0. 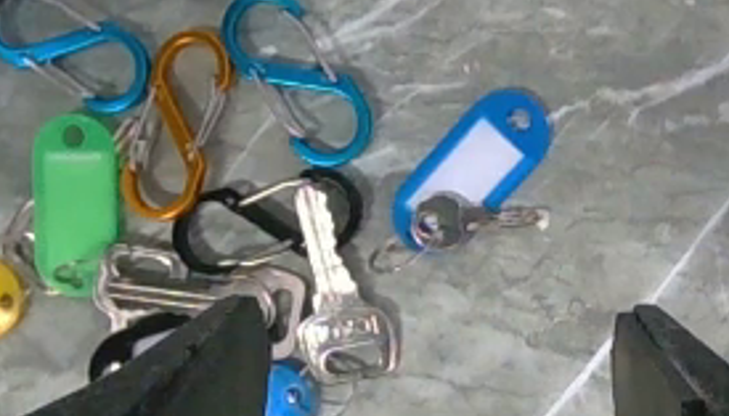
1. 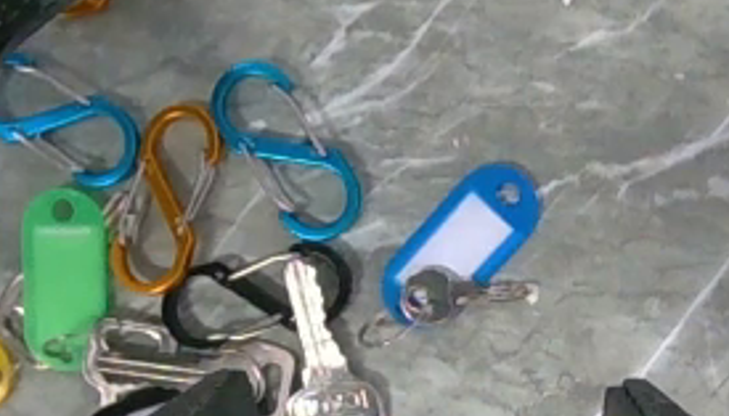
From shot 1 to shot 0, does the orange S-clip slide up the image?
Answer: Yes
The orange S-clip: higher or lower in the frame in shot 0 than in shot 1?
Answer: Higher
